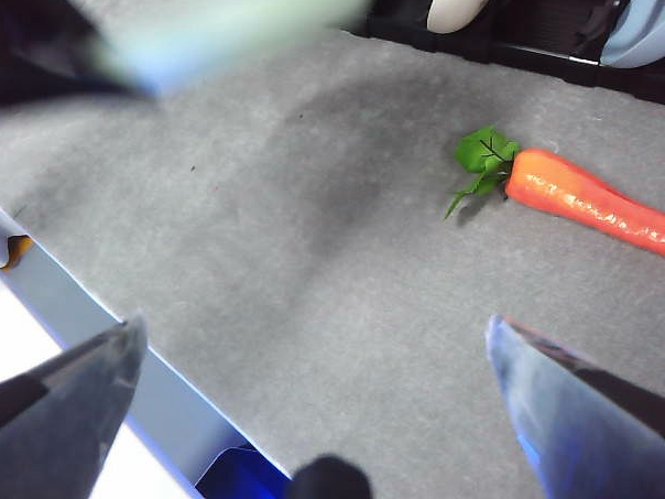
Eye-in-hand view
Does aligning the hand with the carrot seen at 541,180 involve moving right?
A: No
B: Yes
B

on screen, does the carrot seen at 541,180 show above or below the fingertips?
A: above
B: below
A

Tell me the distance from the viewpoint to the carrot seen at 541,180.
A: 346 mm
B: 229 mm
A

